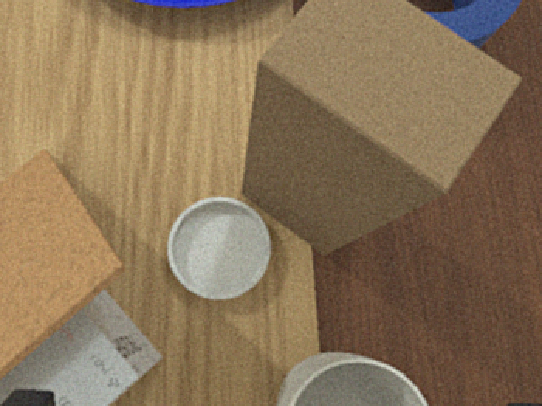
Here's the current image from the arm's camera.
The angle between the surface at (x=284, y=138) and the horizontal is 90 deg.
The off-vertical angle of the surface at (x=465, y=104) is 90 deg.
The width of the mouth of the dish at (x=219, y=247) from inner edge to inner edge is 5.3 cm.
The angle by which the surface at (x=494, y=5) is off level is 0 deg.
